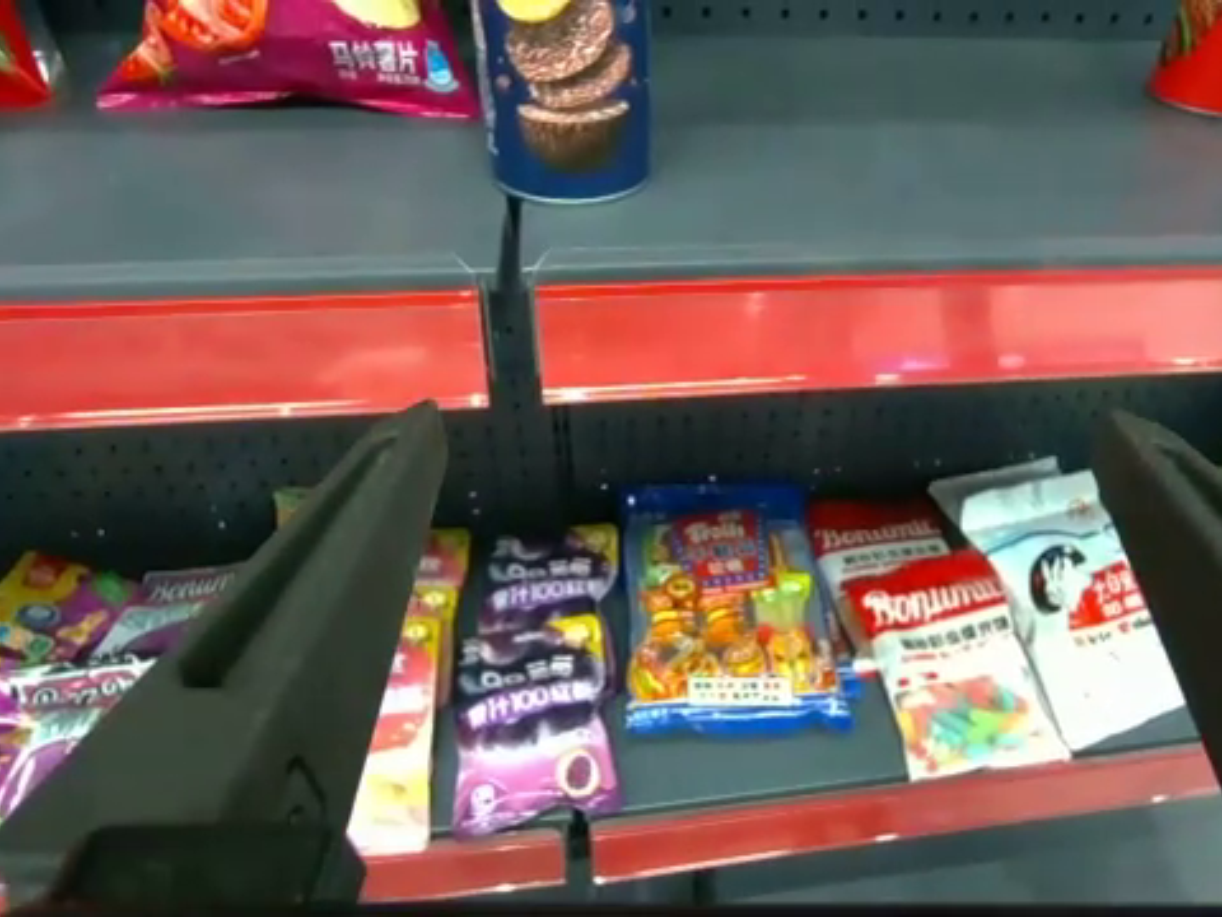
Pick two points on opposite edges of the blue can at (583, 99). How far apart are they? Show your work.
Physical span ≈ 6.1 cm
Opposite edges: (484, 102), (647, 98)
Span in pixels = sqrt((647 - 484)^2 + (102 - 98)^2) = 163 px
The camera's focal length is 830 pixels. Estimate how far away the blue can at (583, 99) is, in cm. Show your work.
Distance = focal length * physical span / span in pixels = 830 * 6.1 / 163 = 31.1 cm
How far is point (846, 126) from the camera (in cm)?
40.2
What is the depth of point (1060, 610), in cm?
65.7
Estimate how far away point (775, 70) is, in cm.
46.9
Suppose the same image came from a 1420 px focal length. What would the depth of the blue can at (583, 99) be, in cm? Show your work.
Distance = focal length * physical span / span in pixels = 1420 * 6.1 / 163 = 53.1 cm
